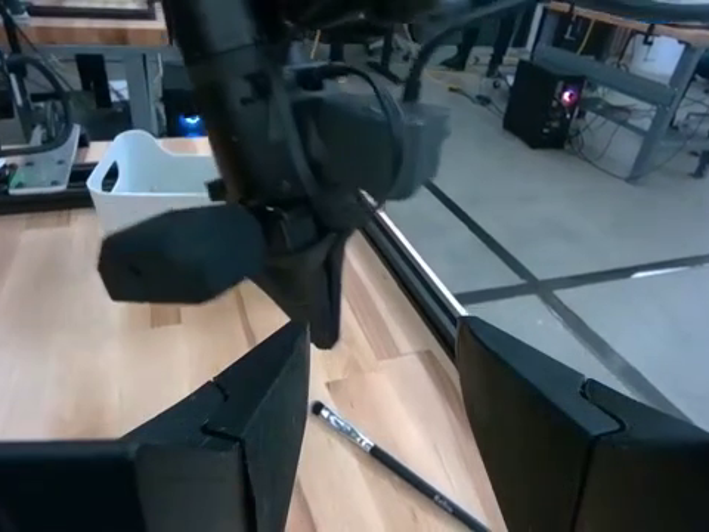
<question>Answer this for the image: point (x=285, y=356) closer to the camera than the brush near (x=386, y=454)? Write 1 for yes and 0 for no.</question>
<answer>1</answer>
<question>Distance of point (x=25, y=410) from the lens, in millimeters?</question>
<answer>That's 293 mm.</answer>
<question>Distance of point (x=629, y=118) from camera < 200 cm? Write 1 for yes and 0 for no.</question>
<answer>0</answer>
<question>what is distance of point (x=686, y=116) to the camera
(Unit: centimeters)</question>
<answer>It's 293.7 cm away.</answer>
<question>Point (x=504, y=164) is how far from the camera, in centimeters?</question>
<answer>I'd say 303.5 cm.</answer>
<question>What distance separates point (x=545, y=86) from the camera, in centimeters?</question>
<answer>Roughly 310.7 cm from the viewpoint.</answer>
